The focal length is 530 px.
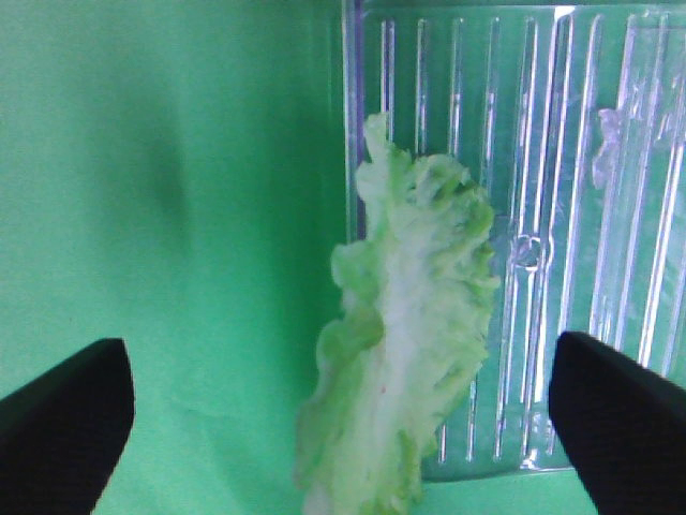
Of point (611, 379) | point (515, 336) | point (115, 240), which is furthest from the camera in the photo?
point (515, 336)

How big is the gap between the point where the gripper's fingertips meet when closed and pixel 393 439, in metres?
0.052

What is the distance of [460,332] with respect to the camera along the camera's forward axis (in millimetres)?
191

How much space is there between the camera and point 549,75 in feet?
0.560

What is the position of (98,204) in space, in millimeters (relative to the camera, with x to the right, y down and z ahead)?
(-76, -9, 168)

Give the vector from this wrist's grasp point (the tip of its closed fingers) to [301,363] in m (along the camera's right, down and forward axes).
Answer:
(-0.014, 0.015, 0.070)

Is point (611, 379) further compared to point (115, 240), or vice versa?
point (115, 240)

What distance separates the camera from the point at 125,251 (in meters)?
0.173

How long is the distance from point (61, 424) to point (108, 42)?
0.110 m

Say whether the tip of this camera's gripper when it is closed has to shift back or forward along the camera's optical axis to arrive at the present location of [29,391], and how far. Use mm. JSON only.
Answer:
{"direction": "back", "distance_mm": 28}

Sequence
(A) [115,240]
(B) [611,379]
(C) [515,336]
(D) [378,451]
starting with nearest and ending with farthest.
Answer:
(B) [611,379]
(D) [378,451]
(A) [115,240]
(C) [515,336]

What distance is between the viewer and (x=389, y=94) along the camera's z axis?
167mm

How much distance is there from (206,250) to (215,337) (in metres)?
0.032

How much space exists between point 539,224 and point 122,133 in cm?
14.1

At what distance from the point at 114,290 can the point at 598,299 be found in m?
0.171

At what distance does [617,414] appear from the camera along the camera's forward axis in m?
0.096

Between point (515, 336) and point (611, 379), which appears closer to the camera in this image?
point (611, 379)

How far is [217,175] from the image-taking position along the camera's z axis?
169 millimetres

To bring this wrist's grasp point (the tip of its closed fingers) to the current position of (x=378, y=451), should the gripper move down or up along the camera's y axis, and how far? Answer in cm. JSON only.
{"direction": "down", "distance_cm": 3.0}

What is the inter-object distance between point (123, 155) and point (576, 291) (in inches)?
6.38

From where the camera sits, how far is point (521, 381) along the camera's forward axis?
7.97 inches

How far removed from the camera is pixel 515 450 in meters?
0.211

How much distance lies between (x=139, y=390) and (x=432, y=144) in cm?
13.2

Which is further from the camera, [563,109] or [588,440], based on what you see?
[563,109]

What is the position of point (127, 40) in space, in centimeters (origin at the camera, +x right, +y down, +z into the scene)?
(-6.2, -5.6, 15.5)

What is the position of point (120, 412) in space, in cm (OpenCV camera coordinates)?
(-4.7, 3.8, 11.4)

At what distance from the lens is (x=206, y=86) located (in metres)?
0.161
